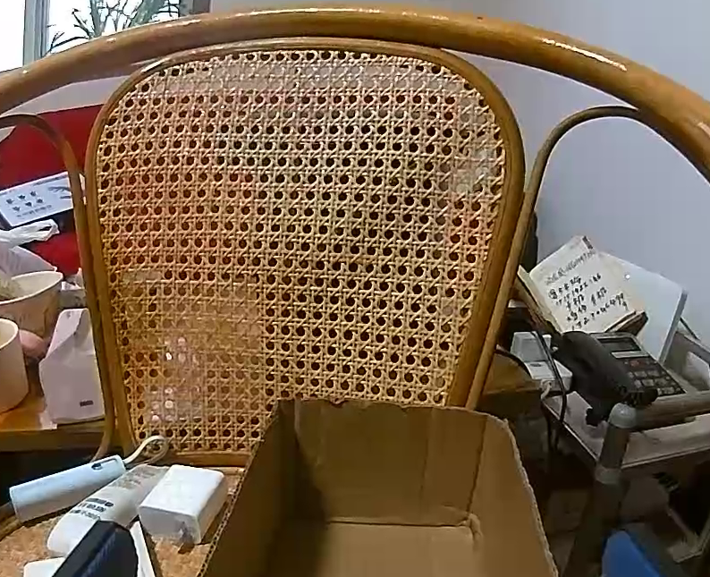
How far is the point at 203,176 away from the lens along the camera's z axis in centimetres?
46.2

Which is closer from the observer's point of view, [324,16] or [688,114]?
[688,114]

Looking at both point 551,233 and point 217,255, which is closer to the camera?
point 217,255

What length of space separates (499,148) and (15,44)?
94.06 inches

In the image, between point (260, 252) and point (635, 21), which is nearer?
point (260, 252)

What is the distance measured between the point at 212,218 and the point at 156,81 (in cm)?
14.4

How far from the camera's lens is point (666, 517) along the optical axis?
0.865m

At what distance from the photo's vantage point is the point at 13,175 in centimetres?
181.2

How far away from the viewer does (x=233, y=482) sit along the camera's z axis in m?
0.475

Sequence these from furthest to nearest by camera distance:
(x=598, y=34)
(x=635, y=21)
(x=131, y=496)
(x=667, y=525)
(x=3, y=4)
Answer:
(x=3, y=4), (x=598, y=34), (x=635, y=21), (x=667, y=525), (x=131, y=496)

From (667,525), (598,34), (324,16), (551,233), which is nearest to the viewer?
(324,16)

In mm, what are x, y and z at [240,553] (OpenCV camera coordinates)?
(-66, 146, 277)

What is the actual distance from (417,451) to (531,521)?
0.139 metres

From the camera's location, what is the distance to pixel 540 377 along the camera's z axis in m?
0.829

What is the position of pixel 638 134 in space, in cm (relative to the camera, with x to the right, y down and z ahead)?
(59.2, -34.5, 103.2)

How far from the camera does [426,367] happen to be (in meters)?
0.442

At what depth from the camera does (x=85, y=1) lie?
6.199 feet

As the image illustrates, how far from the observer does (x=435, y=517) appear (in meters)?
0.400

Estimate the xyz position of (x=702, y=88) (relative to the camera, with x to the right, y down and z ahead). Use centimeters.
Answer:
(66.1, -41.6, 86.9)

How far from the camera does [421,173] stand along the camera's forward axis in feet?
1.440

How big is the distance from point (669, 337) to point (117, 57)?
0.941 metres

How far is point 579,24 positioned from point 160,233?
1292 mm

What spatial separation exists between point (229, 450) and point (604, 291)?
29.91 inches
